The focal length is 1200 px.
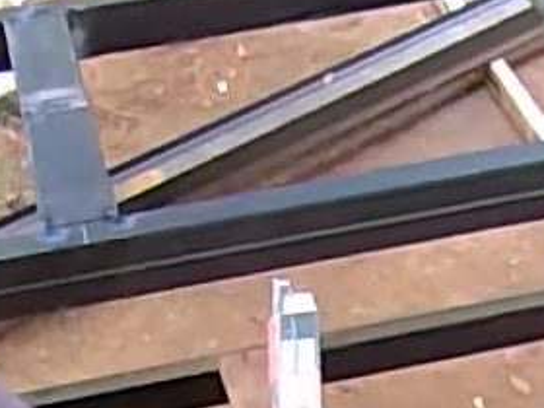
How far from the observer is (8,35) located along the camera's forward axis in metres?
1.159

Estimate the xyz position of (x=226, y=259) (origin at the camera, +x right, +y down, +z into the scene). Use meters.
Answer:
(-0.035, 0.042, 0.914)

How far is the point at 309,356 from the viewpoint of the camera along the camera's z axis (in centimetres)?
131.2

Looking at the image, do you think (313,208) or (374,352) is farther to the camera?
(374,352)

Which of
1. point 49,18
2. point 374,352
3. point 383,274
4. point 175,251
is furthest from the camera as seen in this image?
point 383,274

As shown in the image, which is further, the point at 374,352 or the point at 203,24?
the point at 374,352

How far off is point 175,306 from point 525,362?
0.740 metres

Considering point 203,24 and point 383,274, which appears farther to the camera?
point 383,274

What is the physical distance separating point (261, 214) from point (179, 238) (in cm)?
6.8

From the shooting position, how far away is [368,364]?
1.458 m

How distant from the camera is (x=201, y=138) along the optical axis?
9.333 ft

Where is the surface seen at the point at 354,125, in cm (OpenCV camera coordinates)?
(20.0, -19.3, 298.2)

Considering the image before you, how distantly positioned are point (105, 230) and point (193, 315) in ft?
5.687

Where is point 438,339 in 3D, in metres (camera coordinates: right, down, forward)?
(0.197, 0.162, 1.462)

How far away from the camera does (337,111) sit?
9.766 feet

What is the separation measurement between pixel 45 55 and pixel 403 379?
1.373 m

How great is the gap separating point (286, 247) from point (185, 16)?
408mm

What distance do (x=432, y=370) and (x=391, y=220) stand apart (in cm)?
148.3

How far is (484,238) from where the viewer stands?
267.5 centimetres

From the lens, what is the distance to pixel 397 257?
8.599ft

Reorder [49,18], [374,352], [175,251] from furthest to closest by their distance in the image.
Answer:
[374,352]
[49,18]
[175,251]

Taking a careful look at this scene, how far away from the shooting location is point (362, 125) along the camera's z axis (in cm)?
297.7

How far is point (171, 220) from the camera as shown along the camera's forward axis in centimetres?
88.5
